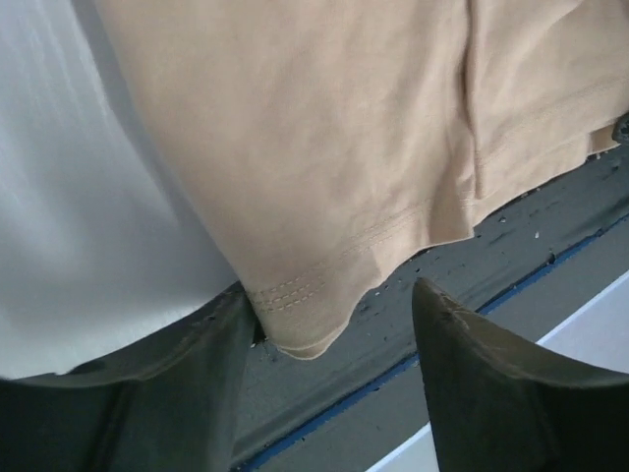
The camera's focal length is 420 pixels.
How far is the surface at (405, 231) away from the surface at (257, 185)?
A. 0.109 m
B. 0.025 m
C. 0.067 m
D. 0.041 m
C.
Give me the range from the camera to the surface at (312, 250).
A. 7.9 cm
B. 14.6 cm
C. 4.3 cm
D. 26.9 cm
B.
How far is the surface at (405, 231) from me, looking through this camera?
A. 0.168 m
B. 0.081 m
A.
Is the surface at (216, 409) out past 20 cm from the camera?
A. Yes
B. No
B.
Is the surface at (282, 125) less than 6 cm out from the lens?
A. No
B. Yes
A.
